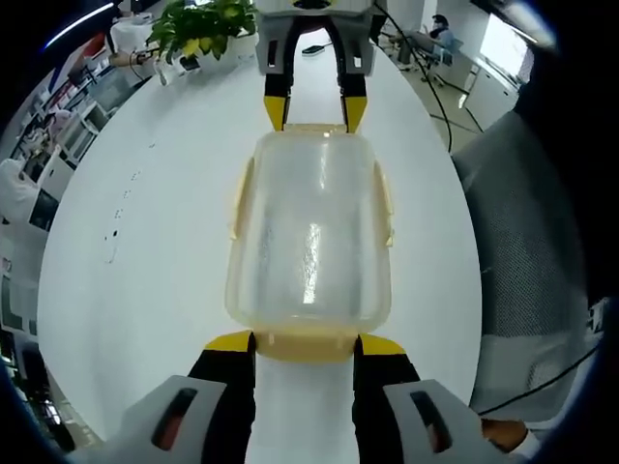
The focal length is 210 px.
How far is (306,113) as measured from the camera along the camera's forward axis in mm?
319

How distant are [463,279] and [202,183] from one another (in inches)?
15.34

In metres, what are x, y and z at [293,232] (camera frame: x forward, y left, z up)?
(0.195, 0.013, 0.006)

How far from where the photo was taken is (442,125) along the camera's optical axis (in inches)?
62.81

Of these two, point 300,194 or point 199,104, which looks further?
point 199,104

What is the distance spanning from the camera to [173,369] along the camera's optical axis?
17.4 centimetres

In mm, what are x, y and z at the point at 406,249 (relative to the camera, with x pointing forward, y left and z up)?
(225, -119, -13)

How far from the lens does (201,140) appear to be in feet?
1.00

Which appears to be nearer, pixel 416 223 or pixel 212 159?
pixel 416 223

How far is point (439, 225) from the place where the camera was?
23.6 cm

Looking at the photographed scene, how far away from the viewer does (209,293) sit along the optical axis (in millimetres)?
210

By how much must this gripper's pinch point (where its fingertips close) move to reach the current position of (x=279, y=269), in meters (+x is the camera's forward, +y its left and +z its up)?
(0.059, 0.023, 0.023)

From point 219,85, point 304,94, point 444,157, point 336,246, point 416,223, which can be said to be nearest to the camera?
point 336,246

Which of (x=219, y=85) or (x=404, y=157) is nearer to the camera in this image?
(x=404, y=157)

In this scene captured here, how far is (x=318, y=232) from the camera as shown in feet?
0.64

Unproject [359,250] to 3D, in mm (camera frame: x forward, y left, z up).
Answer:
(189, -49, -11)

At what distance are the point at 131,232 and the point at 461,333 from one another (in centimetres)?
50.3

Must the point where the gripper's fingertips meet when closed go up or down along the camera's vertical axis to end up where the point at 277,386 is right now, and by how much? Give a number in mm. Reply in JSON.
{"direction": "down", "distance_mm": 102}

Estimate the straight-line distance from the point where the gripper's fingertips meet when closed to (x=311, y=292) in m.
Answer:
0.05

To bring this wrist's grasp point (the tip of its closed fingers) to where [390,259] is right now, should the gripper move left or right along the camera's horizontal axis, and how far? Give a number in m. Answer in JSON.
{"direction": "right", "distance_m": 0.098}

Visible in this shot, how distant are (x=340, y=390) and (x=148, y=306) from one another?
0.846ft

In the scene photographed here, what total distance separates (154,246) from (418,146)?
0.45 metres

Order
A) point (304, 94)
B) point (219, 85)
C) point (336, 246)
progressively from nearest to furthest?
point (336, 246)
point (304, 94)
point (219, 85)

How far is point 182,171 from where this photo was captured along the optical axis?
0.916ft

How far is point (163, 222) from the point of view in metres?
0.25

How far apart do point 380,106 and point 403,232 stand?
28.1 centimetres

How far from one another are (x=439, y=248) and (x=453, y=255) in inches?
0.97
